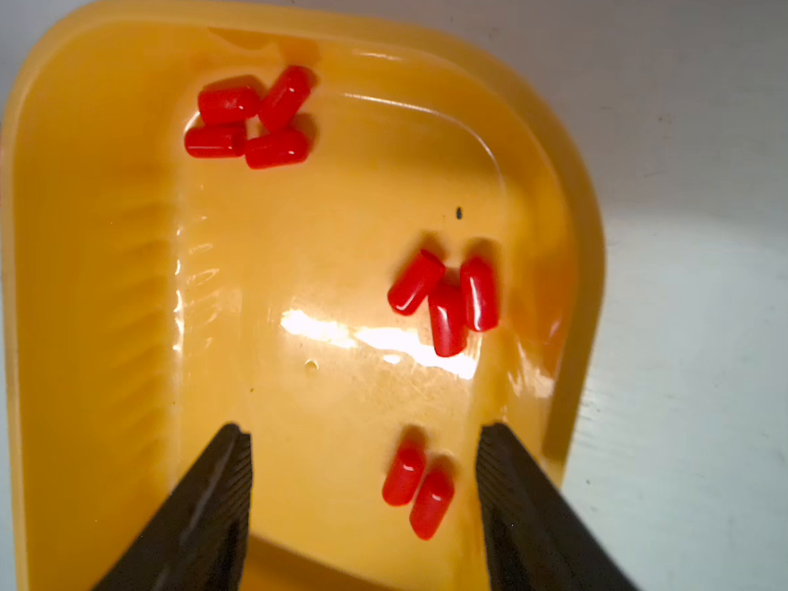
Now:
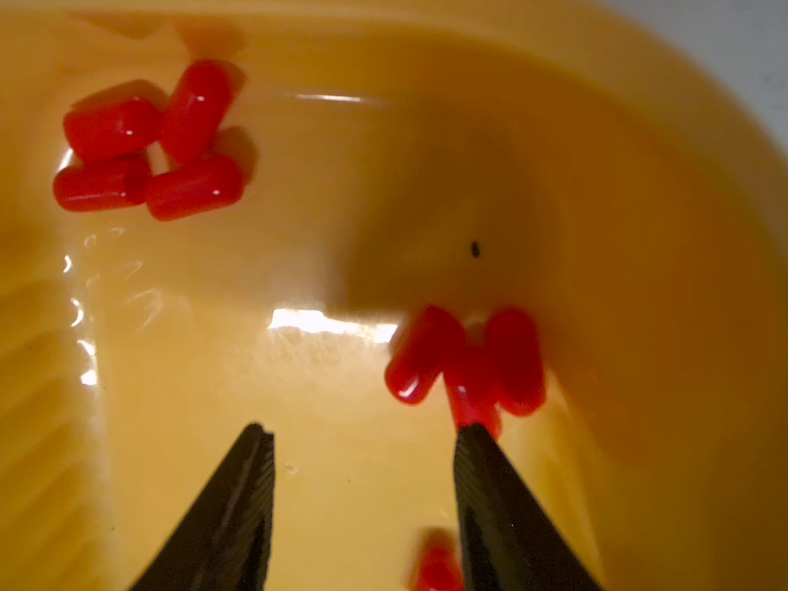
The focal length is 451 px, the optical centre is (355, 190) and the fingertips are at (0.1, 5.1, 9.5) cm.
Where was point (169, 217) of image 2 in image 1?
[257, 167]
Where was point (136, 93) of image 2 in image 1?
[248, 83]
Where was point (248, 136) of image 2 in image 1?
[315, 119]
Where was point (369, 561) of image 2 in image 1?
[362, 449]
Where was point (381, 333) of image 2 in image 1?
[388, 264]
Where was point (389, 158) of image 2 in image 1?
[402, 145]
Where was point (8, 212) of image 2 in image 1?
[152, 151]
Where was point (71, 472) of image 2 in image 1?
[158, 346]
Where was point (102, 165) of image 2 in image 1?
[218, 128]
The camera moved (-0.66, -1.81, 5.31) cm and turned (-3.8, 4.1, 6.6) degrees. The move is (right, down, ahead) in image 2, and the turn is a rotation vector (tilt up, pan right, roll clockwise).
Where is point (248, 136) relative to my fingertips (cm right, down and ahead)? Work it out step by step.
Same point in image 1: (315, 119)
Lens distortion: small, but non-square pixels can throw off triangulation
Estimated depth: about 11.1 cm
Right of the camera = (x - centre x) * depth / focal length = (248 - 355) * 11.1 / 451 = -2.6 cm
Down from the camera = (y - centre y) * depth / focal length = (136 - 190) * 11.1 / 451 = -1.3 cm
From the fingertips = (right, down, depth) - fingertips = (-2.6, -1.3, 11.1) - (0.1, 5.1, 9.5) = (-2.7, -6.4, 1.6) cm
Between the fingers? no
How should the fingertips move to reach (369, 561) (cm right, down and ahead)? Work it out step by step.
Same point in image 1: (362, 449)
Lens distortion: small
With the camera's turn undone = (362, 449) rotated by (3.8, -4.1, -6.6) degrees = (357, 410)
Parallax in y = 410 - 561 = -151 px
Pixels from centre = 410 - 190 = 220 px
Depth = (focal length * move down - pixels from centre * move ahead) / parallax = (451 * (-1.81) - 220 * 5.31) / (-151) = (-816.31 - 1168.2) / (-151) = -1984.51 / (-151) = 13.1 cm
Right of the camera: about 0.4 cm
Down from the camera: about 10.1 cm
From the fingertips = (right, down, depth) - fingertips = (0.4, 10.1, 13.1) - (0.1, 5.1, 9.5) = (0.3, 5.0, 3.6) cm
Between the fingers? no
